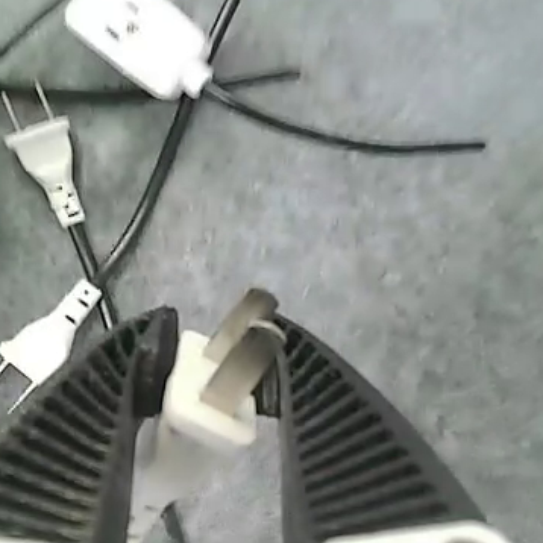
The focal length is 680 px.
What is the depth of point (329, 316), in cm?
27.3
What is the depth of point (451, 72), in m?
0.30
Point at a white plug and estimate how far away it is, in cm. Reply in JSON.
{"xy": [117, 14], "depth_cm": 25.1}
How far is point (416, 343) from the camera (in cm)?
27.8
